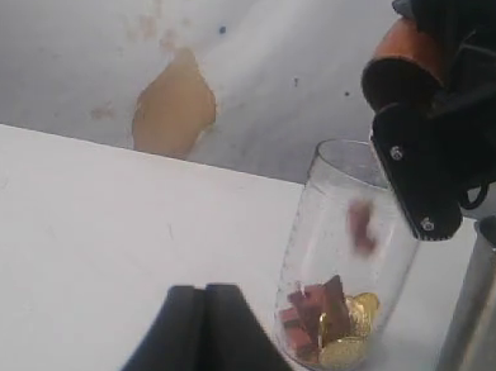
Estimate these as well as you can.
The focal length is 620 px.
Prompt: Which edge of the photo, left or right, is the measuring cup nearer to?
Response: Right.

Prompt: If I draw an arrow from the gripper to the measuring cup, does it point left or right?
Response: Right.

